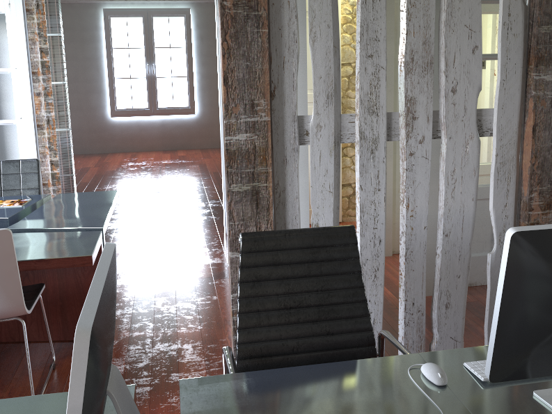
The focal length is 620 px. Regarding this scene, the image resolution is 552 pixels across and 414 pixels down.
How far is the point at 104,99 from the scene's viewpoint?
456 inches

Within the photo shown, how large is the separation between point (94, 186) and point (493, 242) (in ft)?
18.9

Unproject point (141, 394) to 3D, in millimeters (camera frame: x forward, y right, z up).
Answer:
(3119, -667, -929)

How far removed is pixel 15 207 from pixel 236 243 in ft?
8.26

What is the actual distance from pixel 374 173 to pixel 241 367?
3.10ft

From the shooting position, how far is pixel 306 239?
85.5 inches

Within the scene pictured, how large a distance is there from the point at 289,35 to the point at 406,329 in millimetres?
1349

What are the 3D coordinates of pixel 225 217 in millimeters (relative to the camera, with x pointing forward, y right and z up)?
(5948, -488, -99)

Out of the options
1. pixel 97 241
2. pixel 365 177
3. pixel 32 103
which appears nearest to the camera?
pixel 365 177

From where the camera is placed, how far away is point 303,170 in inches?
108

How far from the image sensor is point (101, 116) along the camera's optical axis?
38.2 feet

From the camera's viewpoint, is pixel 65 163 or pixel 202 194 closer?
pixel 65 163

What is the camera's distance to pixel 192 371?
3327 mm

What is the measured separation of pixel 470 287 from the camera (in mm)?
4414

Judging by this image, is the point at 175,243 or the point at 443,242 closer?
the point at 443,242

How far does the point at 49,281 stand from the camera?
12.0 feet

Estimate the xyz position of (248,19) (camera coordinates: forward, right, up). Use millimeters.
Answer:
(2256, -103, 696)

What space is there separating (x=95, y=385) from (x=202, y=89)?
11.2 meters

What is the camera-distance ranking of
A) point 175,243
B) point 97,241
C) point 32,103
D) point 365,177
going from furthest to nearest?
point 175,243
point 32,103
point 97,241
point 365,177

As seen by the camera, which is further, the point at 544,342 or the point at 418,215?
the point at 418,215

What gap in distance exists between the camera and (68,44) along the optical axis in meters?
11.3

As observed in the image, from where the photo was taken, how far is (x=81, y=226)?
148 inches

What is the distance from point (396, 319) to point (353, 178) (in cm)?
250
